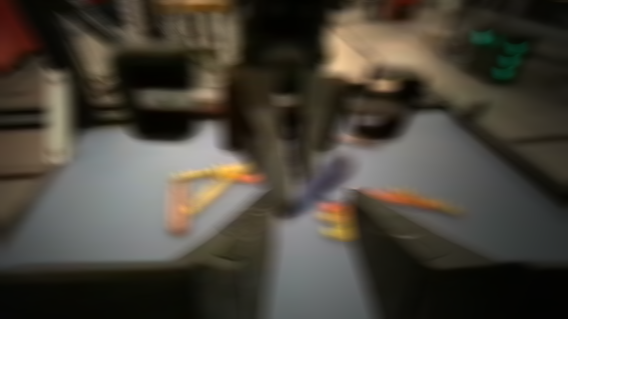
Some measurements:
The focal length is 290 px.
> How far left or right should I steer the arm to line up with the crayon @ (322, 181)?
0.4 centimetres to the right.
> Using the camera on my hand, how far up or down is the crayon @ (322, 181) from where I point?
1.2 centimetres up.
